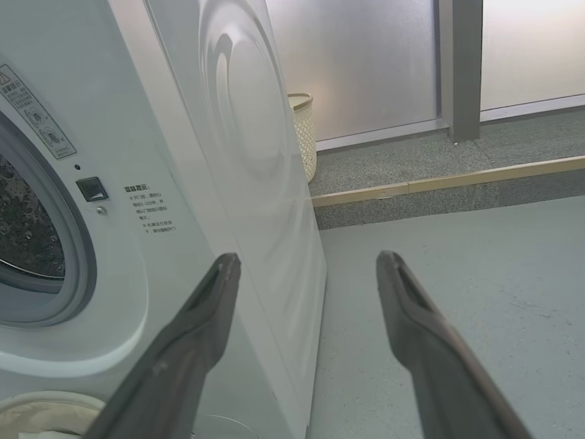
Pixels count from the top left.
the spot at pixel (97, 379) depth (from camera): 19.1 in
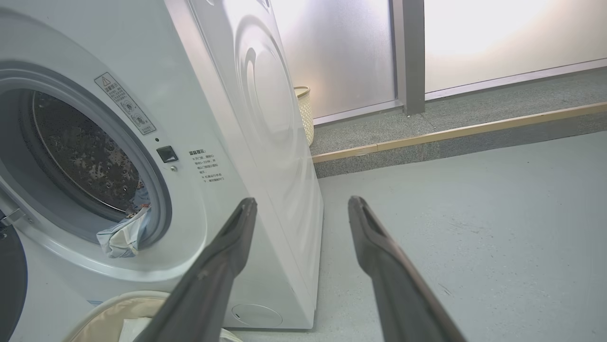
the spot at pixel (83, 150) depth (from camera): 18.9 in
